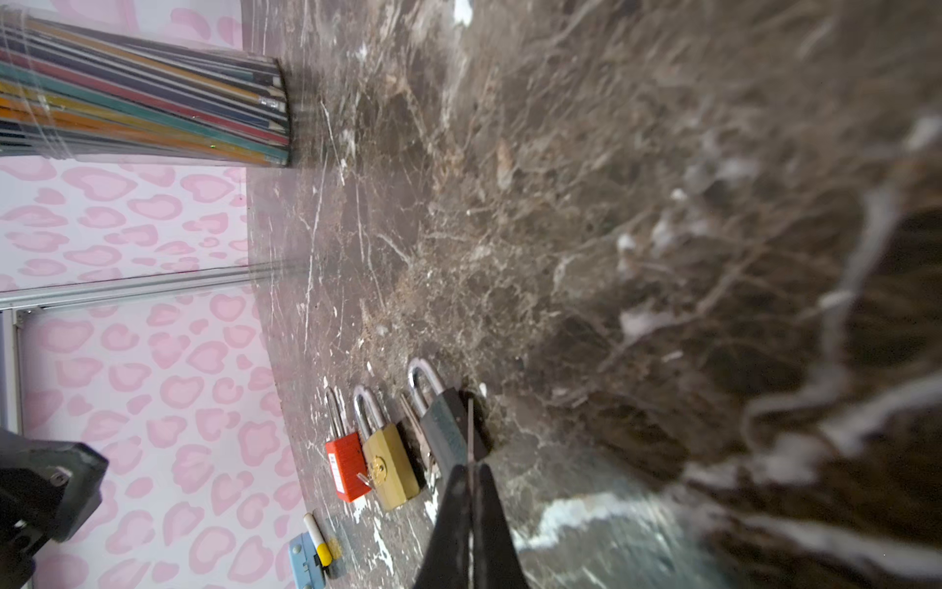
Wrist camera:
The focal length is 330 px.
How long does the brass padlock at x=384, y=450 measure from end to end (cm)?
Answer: Approximately 7.0 centimeters.
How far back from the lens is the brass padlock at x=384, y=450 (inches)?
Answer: Around 7.3 inches.
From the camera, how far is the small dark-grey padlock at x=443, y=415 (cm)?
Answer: The depth is 13.2 centimeters.
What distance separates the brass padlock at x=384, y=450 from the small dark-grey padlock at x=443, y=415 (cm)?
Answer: My estimate is 7.6 centimeters.
